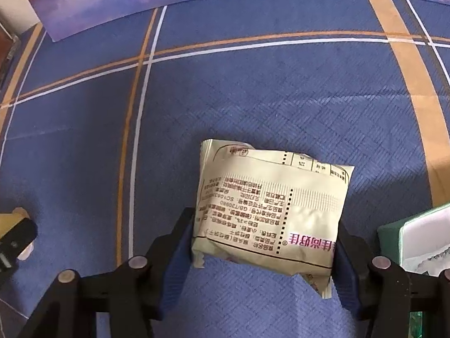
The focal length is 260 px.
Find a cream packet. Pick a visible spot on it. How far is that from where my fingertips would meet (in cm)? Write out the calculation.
Where the fingertips would meet: at (257, 214), depth ≈ 12.9 cm
Cream packet: at (271, 213), depth ≈ 9.7 cm
Forward = object depth − fingertip depth = 9.7 − 12.9 = -3.2 cm
Right of the fingertips ≈ 0.5 cm
Down from the fingertips ≈ -0.9 cm
Distance = √(forward² + right² + down²) = √((-3.2)² + 0.5² + (-0.9)²) = 3.4 cm
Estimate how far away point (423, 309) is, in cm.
5.8
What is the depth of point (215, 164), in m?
0.112
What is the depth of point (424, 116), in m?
0.148
